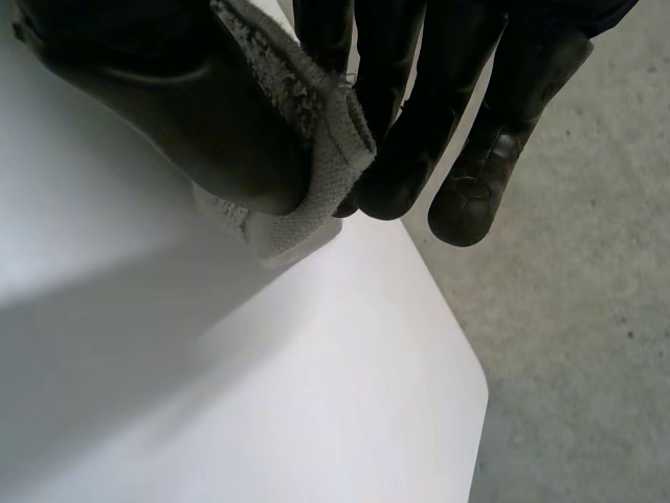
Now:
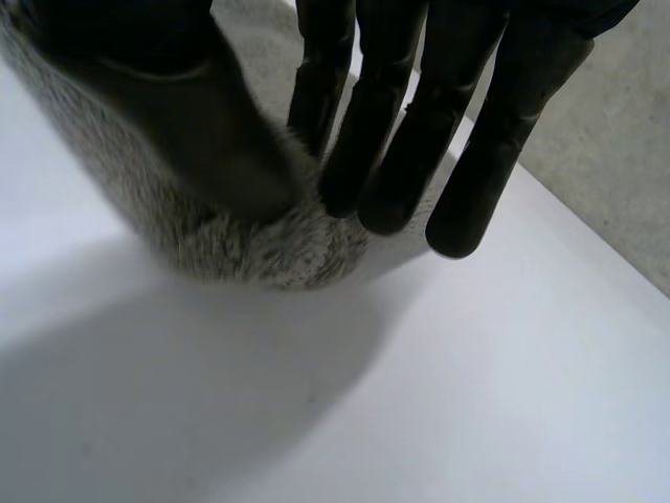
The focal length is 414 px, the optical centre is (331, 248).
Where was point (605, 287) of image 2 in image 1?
[386, 291]
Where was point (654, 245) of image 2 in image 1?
[453, 268]
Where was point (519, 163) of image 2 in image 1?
hidden
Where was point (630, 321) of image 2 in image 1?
[393, 321]
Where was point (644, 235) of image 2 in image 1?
[448, 258]
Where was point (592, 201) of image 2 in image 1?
[419, 220]
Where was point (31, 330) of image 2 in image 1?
out of view
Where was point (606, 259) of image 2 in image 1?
[408, 270]
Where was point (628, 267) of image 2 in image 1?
[427, 281]
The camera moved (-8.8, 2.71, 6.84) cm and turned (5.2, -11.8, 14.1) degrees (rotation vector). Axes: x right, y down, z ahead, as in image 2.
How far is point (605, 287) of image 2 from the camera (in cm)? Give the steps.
Same point in image 1: (386, 291)
Lens distortion: small
Without the rotation = (386, 291) rotated by (-5.2, 11.8, -14.1) degrees = (491, 306)
Disparity in x = 491 − 605 = -114 px
Pixels from centre = 491 − 331 = 160 px
Depth = (focal length × move right − pixels from centre × move ahead) / disparity = (414 × (-8.8) − 160 × 6.84) / (-114) = (-3643.2 − 1094.4) / (-114) = -4737.6 / (-114) = 41.6 cm
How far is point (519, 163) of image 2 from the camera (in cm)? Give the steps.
Same point in image 1: hidden, so can't triangulate
Depth by eye ≈ 58.7 cm
